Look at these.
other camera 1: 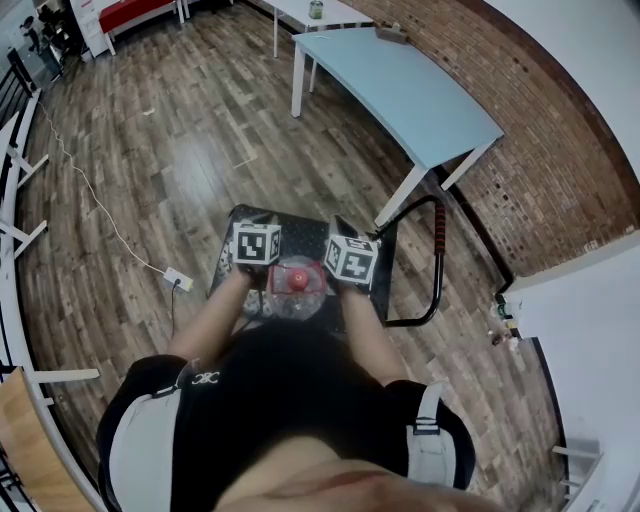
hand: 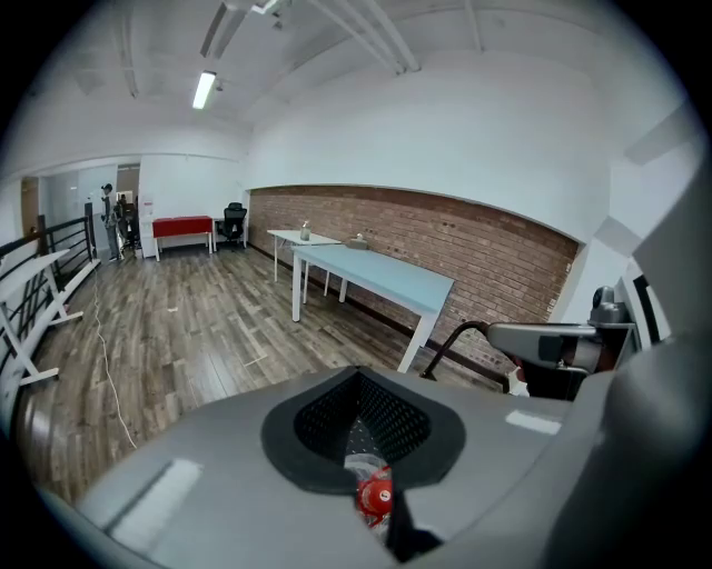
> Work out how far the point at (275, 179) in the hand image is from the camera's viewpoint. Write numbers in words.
Two hundred forty-eight centimetres
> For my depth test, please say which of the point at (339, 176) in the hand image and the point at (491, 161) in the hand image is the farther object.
The point at (339, 176) in the hand image
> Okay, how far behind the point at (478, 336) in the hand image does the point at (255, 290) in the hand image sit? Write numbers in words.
Sixty-seven centimetres
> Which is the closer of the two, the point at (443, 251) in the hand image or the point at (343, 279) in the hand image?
The point at (443, 251) in the hand image
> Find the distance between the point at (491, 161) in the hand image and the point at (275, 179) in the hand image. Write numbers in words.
Three hundred four centimetres
